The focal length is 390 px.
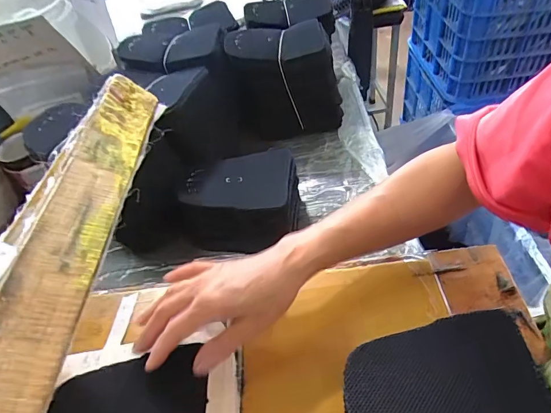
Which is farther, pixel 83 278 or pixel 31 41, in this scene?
pixel 31 41

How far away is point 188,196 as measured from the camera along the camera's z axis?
486 mm

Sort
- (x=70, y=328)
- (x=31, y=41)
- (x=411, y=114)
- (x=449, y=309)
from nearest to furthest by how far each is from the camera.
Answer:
1. (x=70, y=328)
2. (x=449, y=309)
3. (x=31, y=41)
4. (x=411, y=114)

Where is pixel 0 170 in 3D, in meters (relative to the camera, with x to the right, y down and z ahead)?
(-0.366, -0.048, 0.573)

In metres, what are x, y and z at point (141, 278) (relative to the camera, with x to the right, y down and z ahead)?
(-0.163, 0.090, 0.510)

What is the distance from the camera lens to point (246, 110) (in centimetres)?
61.4

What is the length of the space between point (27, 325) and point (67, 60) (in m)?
0.528

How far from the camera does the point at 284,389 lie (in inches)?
13.57

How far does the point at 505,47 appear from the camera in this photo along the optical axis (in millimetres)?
848

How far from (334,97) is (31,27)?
1.333ft

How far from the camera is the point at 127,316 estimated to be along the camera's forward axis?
413 mm

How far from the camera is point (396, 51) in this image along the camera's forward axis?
1525mm

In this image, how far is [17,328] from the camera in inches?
5.94

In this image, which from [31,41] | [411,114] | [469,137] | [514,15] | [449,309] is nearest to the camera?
[469,137]

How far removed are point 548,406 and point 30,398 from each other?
1.046 feet

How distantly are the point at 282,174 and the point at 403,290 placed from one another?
20.3 cm

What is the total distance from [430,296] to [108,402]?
1.002 feet

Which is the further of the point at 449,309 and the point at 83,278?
the point at 449,309

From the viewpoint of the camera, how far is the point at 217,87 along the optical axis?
22.18 inches

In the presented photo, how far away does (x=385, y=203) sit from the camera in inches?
13.95

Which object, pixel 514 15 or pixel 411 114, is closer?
pixel 514 15

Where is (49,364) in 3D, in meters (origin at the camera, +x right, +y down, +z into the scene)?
(-0.080, 0.056, 0.151)

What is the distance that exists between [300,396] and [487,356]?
15.9 centimetres
